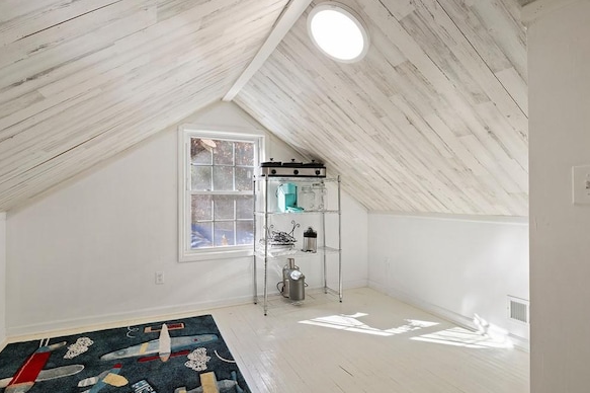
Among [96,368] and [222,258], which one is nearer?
[96,368]

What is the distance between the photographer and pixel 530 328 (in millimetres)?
1156

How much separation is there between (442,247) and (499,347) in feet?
3.00

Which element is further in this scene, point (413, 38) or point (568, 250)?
point (413, 38)

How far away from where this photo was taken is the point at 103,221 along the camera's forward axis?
280 cm

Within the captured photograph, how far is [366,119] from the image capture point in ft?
7.47

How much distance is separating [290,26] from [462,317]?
2750 mm

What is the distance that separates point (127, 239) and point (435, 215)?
298 cm

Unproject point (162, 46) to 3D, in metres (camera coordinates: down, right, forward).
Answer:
(-0.62, -0.54, 1.25)

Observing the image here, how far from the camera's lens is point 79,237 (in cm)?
272

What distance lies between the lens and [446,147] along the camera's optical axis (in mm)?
2065

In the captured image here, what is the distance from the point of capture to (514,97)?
1.50m

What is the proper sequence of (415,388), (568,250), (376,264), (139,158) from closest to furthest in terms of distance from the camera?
(568,250), (415,388), (139,158), (376,264)

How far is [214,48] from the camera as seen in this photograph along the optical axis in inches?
64.4

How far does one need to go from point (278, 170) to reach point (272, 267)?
115 cm

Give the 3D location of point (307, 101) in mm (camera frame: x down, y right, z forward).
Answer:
(-772, 96, 2533)

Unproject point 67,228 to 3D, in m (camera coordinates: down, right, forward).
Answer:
(0.28, -2.01, 2.68)

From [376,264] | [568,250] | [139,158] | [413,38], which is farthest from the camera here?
[376,264]

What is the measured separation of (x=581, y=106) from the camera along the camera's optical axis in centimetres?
100

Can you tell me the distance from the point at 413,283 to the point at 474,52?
250 centimetres

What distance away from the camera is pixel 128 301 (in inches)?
113

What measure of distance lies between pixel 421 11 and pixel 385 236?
2.73 m

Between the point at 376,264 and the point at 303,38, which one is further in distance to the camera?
the point at 376,264
